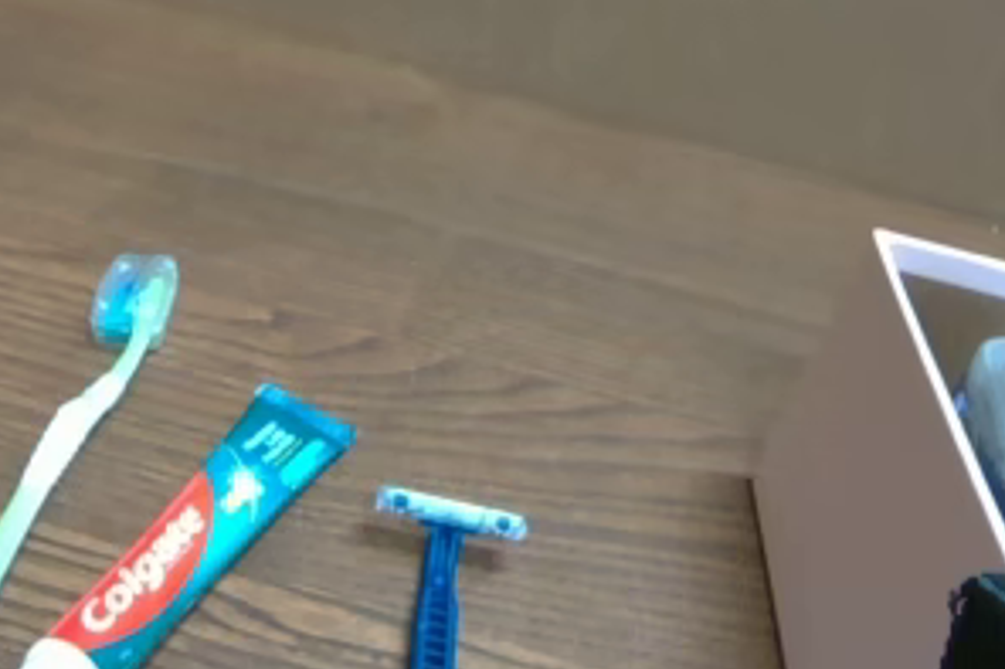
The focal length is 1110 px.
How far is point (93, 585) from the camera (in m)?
0.290
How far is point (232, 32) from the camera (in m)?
0.614
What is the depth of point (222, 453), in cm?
32.1
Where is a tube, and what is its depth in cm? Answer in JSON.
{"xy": [286, 439], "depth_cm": 33.8}
